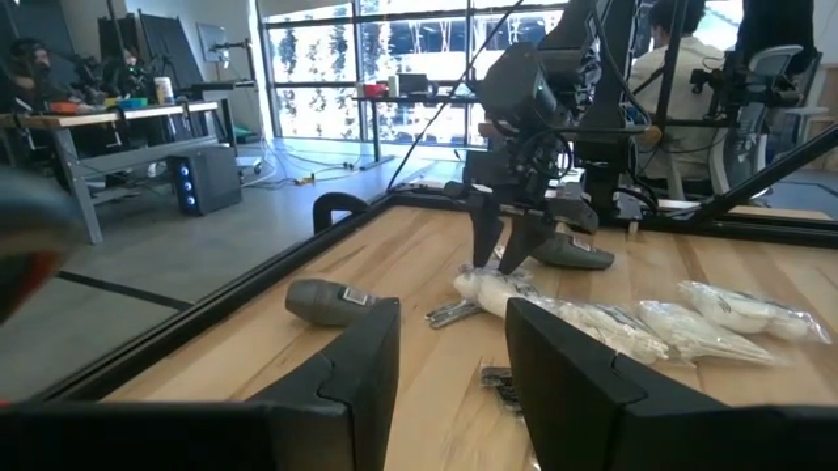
If the hand keeps moving straight where it points, how far until the fingertips are level with the white plastic-wrapped packet @ (694,335)? Answer in a sentence. Counting only the direction the gripper points, the white plastic-wrapped packet @ (694,335) is ahead of the jaw tips by 221 millimetres.
Give the vertical distance between the gripper's pointing direction and the white plastic-wrapped packet @ (694,335) in the hand-mounted camera view. Answer in a sentence. To bring the jaws onto the white plastic-wrapped packet @ (694,335) vertically in the wrist view, the gripper should travel 149 millimetres down.
What's the horizontal offset of the white plastic-wrapped packet @ (694,335) from the tool tip in this view? Answer in a sentence. The arm's lateral step to align the jaws with the white plastic-wrapped packet @ (694,335) is 228 millimetres right.
